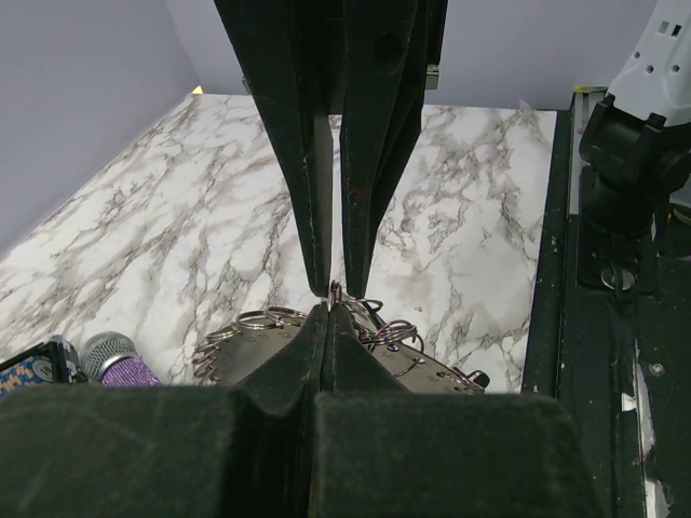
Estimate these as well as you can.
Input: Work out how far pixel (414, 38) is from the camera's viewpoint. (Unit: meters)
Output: about 0.121 meters
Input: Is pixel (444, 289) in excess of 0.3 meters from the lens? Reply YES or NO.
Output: YES
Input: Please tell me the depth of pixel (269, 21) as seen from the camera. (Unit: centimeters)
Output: about 10.8 centimeters
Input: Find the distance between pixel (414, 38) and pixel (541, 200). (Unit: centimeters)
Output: about 46.1 centimeters
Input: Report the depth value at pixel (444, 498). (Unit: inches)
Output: about 1.1 inches
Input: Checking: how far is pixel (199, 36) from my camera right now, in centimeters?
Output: about 83.5 centimeters
